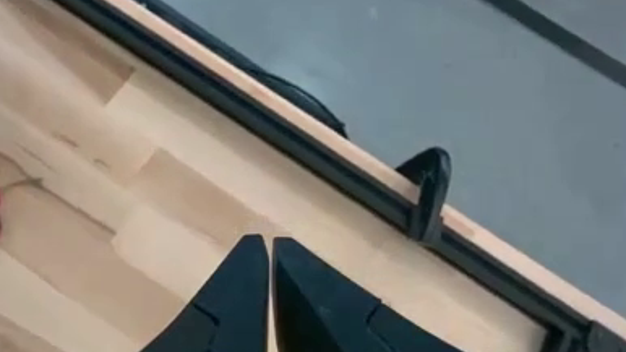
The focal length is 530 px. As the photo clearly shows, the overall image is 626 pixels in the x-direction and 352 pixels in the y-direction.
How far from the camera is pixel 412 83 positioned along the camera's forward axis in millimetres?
1510

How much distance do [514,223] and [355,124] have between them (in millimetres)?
491

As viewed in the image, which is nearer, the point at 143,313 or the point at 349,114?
the point at 143,313

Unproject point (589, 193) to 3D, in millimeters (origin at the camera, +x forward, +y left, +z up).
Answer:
(1571, -747, -48)

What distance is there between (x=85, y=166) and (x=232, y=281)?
1.140ft

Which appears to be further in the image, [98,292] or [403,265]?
[403,265]

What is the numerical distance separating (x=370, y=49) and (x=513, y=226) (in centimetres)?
60.4

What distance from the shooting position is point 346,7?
1523 mm

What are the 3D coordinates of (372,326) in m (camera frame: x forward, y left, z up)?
(0.070, -0.007, -0.019)

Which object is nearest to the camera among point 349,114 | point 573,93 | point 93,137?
point 93,137

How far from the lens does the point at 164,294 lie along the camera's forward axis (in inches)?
14.93

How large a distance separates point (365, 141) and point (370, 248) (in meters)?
0.999

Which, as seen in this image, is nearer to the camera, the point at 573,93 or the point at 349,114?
the point at 349,114

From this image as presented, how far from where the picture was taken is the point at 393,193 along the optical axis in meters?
0.434

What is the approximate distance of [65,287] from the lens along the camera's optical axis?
36.0 centimetres

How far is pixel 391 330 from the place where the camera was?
6.9 centimetres

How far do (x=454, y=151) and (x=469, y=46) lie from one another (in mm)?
340

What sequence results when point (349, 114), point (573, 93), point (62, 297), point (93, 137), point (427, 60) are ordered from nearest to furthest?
1. point (62, 297)
2. point (93, 137)
3. point (349, 114)
4. point (427, 60)
5. point (573, 93)

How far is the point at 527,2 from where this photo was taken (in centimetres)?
171.9

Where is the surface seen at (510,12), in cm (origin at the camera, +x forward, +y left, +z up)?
(168.6, -58.6, 49.6)

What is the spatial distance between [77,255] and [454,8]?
4.913 feet

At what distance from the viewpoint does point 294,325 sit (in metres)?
0.086

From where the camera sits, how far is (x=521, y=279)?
44.5 centimetres
